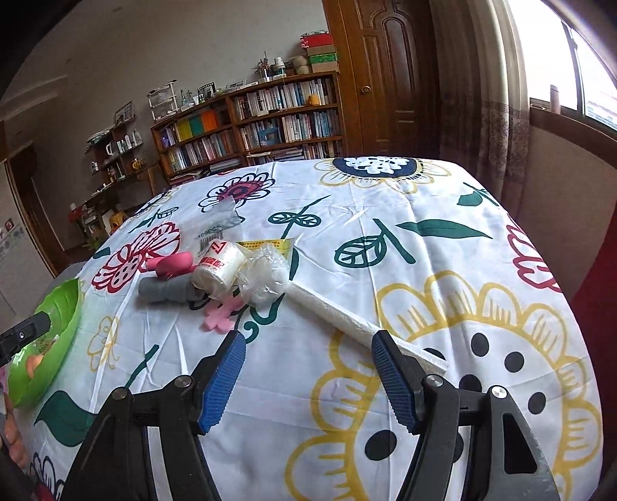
farther target (the long white foam stick seen at [347, 317], the yellow packet seen at [269, 246]):
The yellow packet.
farther target (the white wrapped roll seen at [219, 269], point [427, 136]):
Point [427, 136].
farther target (point [157, 145], the pink foam roll seen at [169, 264]):
Point [157, 145].
farther target (the grey foam roll seen at [162, 290], point [305, 377]):
The grey foam roll seen at [162, 290].
farther target (point [180, 403], point [224, 249]):
Point [224, 249].
